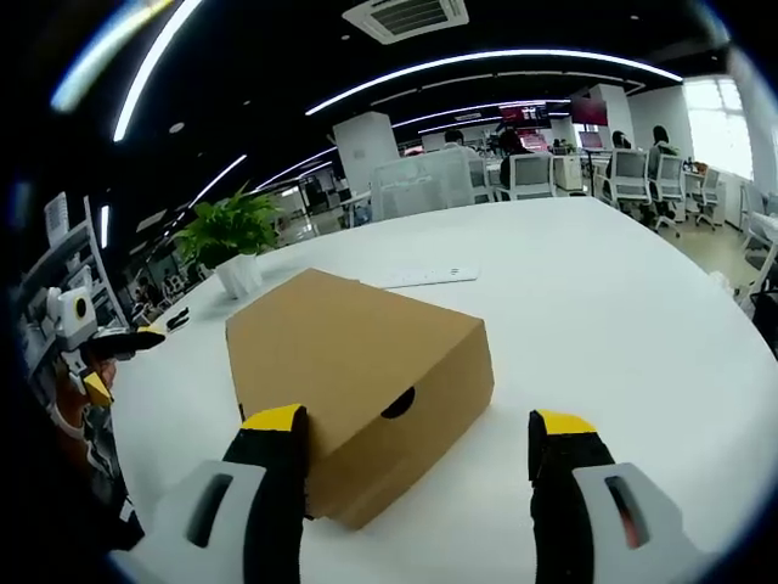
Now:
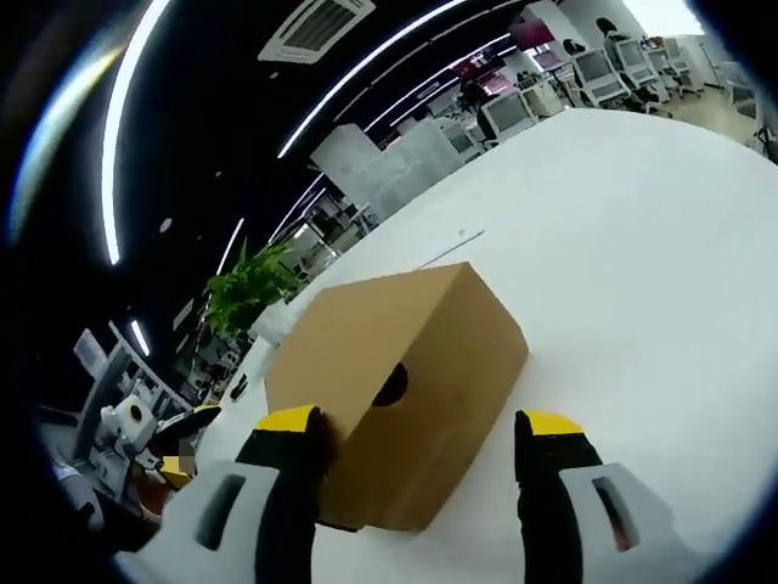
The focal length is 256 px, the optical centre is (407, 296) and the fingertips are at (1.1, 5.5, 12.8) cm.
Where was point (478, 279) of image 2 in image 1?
[483, 334]
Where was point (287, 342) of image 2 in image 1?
[260, 306]
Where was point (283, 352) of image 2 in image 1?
[256, 314]
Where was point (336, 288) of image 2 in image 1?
[329, 276]
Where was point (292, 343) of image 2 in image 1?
[269, 310]
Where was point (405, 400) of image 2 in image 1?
[404, 416]
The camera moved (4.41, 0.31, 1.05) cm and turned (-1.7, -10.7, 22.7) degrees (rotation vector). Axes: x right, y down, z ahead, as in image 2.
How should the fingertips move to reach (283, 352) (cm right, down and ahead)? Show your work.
Match in image 1: (256, 314)
Lens distortion: too large to triangulate
Depth ≈ 29.3 cm
Right of the camera ≈ -15.8 cm
Down from the camera ≈ 7.1 cm
From the fingertips = (right, down, depth) − fingertips = (-15.8, 7.1, 29.3) − (1.1, 5.5, 12.8) = (-16.9, 1.6, 16.5) cm
Is that point where the fingertips would close? no
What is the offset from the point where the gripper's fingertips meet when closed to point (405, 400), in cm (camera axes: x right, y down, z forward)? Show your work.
Match in image 1: (404, 416)
Lens distortion: small
Corrected for the turn = (404, 416) rotated by (1.7, 10.7, -22.7) degrees = (497, 393)
Parallax in x = 497 − 405 = 92 px
Pixels from centre = 497 − 407 = 90 px
Depth = (focal length × move right − pixels from centre × move ahead) / parallax = (256 × 4.41 − 90 × 1.05) / 92 = (1128.96 − 94.5) / 92 = 1034.46 / 92 = 11.2 cm
Right of the camera ≈ -0.1 cm
Down from the camera ≈ 4.9 cm
From the fingertips = (right, down, depth) − fingertips = (-0.1, 4.9, 11.2) − (1.1, 5.5, 12.8) = (-1.2, -0.6, -1.6) cm
Is that point where the fingertips would close? yes
